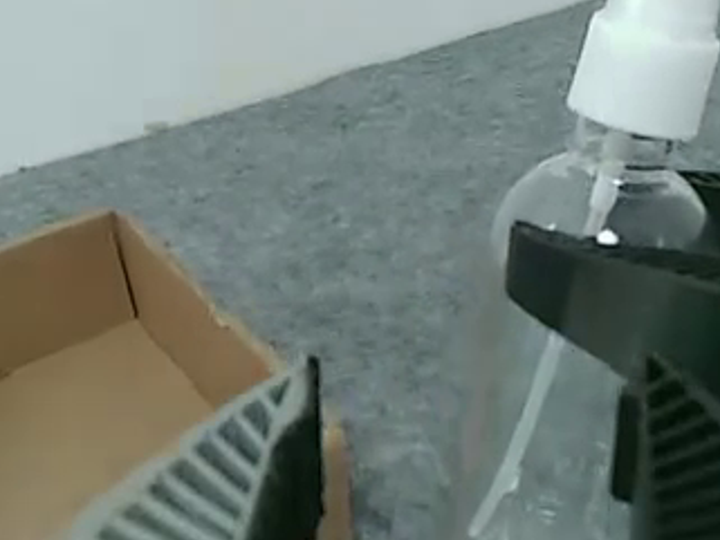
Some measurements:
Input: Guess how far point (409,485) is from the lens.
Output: about 13.6 inches
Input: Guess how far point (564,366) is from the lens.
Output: about 7.3 inches
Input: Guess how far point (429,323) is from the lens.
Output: about 16.2 inches
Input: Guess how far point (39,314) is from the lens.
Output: about 15.4 inches
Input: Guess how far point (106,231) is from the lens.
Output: about 15.4 inches
